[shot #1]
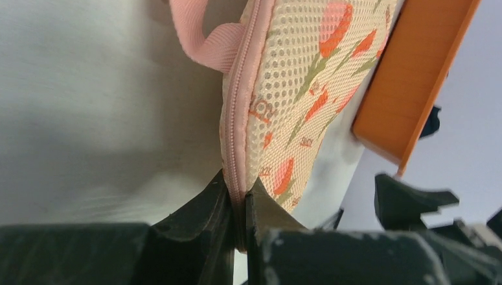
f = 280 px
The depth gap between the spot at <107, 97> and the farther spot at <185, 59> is 25mm.
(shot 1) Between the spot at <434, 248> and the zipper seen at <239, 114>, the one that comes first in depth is the zipper seen at <239, 114>.
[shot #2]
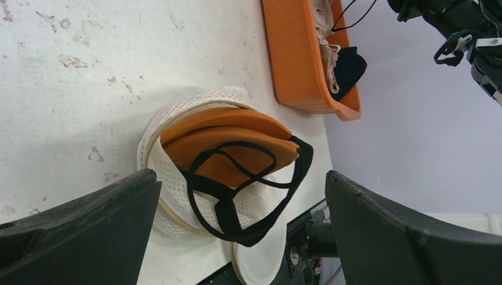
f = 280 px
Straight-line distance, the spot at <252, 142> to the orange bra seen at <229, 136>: 19mm.
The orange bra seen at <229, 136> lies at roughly 224mm from the camera.
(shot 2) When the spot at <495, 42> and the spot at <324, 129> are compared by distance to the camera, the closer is the spot at <495, 42>.
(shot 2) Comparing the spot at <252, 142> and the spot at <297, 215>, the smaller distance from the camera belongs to the spot at <252, 142>.
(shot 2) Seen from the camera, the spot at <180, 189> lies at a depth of 232mm.
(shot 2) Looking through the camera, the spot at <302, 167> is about 255mm away.
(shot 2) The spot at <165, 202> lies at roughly 219mm from the camera.
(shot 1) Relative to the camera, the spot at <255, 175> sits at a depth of 112mm.
